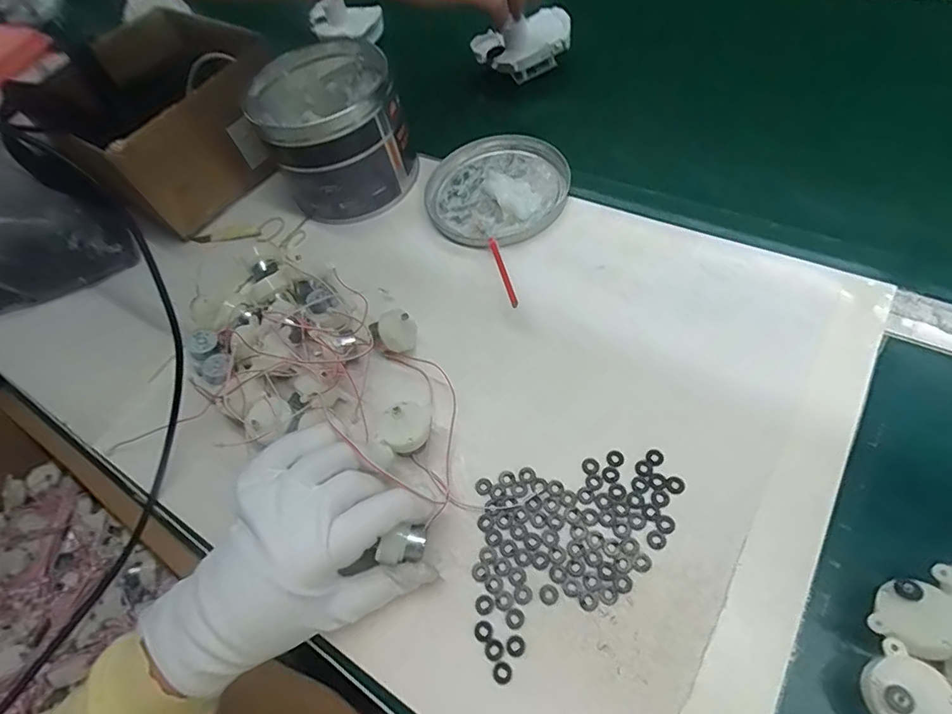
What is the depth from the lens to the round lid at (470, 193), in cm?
47.0
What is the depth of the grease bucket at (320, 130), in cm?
48.0
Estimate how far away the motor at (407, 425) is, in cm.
33.9
